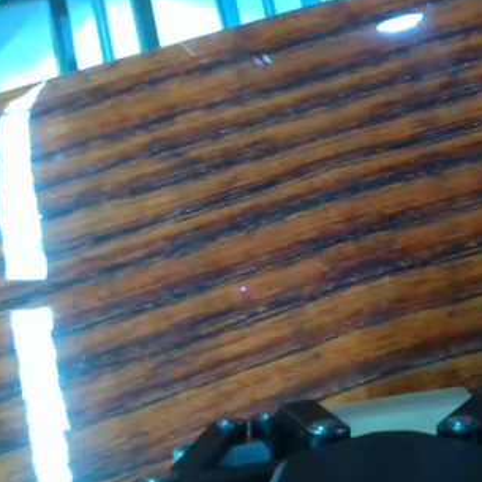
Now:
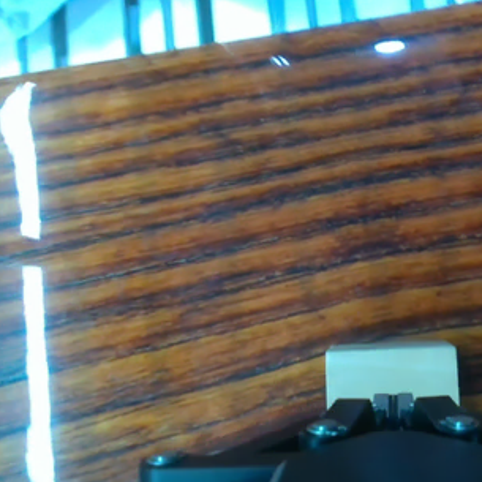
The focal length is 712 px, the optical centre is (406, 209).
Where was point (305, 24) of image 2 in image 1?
[261, 14]
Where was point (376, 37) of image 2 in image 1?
[344, 19]
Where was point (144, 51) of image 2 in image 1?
[80, 66]
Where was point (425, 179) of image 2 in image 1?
[421, 180]
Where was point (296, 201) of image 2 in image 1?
[272, 222]
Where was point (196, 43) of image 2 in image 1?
[138, 50]
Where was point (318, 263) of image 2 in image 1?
[306, 292]
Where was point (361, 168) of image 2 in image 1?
[344, 176]
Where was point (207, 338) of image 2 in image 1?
[187, 393]
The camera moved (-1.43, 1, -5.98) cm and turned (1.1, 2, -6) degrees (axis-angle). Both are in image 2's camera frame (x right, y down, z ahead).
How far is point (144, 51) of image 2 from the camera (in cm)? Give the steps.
Same point in image 1: (80, 66)
Lens distortion: small
With the camera's turn undone = (80, 66) rotated by (-1.1, -2, 6) degrees = (67, 43)
Shift in x = 67 − 144 = -77 px
Pixels from centre = 67 − 406 = -339 px
Depth = (focal length × move right − pixels from centre × move ahead) / shift = (712 × (-1.43) − (-339) × (-5.98)) / (-77) = (-1018.16 − 2027.22) / (-77) = -3045.38 / (-77) = 39.6 cm
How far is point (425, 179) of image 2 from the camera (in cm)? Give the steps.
Same point in image 1: (421, 180)
Lens distortion: small
With the camera's turn undone = (421, 180) rotated by (-1.1, -2, 6) degrees = (398, 194)
Shift in x = 398 − 425 = -27 px
Pixels from centre = 398 − 406 = -8 px
Depth = (focal length × move right − pixels from centre × move ahead) / shift = (712 × (-1.43) − (-8) × (-5.98)) / (-27) = (-1018.16 − 47.84) / (-27) = -1066 / (-27) = 39.5 cm
